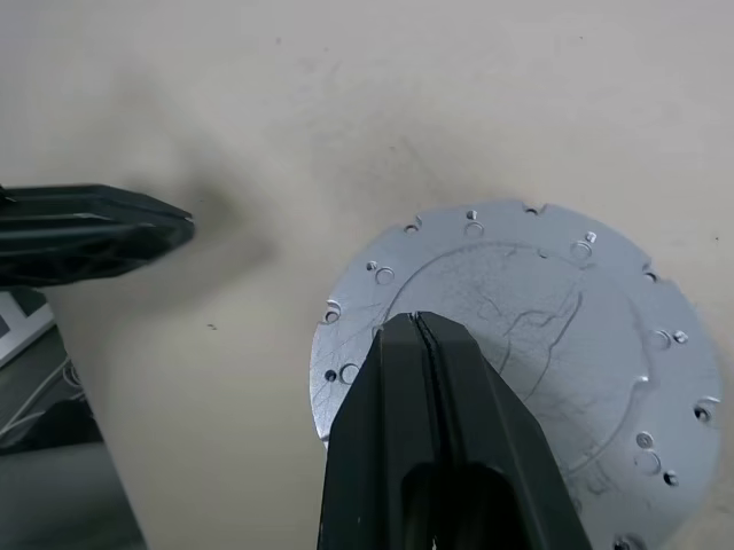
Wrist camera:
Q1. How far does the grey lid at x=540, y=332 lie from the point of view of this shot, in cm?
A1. 9.6 centimeters

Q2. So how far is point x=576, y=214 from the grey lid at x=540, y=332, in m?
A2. 0.035 meters

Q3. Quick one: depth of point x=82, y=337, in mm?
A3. 184 millimeters

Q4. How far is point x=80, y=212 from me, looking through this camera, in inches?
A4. 5.8 inches

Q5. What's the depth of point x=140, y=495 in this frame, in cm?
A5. 14.4 centimeters

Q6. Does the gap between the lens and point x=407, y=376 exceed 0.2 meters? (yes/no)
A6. No

